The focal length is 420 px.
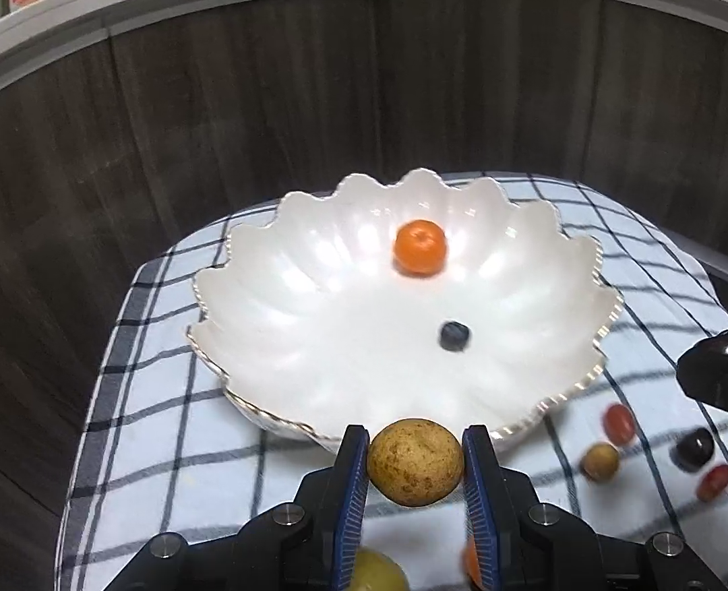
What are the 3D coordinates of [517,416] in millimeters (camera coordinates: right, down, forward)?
(87, 69, 218)

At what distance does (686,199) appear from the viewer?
43.0 cm

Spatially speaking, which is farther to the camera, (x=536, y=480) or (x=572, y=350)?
(x=572, y=350)

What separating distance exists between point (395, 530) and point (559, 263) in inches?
8.85

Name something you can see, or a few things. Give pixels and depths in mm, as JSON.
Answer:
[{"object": "white scalloped bowl", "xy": [259, 312], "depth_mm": 313}, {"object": "blueberry", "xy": [454, 337], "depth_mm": 277}, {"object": "red tomato", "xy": [619, 423], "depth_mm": 211}, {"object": "dark fruit", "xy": [693, 448], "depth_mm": 178}, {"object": "blue-and-white checked cloth", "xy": [164, 447], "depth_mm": 247}, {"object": "tan fruit", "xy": [599, 461], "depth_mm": 190}]

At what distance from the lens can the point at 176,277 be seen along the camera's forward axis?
1.310ft

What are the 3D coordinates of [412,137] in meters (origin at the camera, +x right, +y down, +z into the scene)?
(0.082, -0.287, 0.707)

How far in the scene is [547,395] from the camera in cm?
21.9

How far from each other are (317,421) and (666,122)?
539mm

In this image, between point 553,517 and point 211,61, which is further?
point 211,61

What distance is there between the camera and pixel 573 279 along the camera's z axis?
273 mm

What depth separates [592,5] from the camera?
377 millimetres

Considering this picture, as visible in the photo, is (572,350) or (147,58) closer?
(572,350)

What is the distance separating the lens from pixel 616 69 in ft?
1.342

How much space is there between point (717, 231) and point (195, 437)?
2.133 ft

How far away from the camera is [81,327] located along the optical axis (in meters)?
0.442

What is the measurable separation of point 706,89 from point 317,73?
0.557m

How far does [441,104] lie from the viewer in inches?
24.72
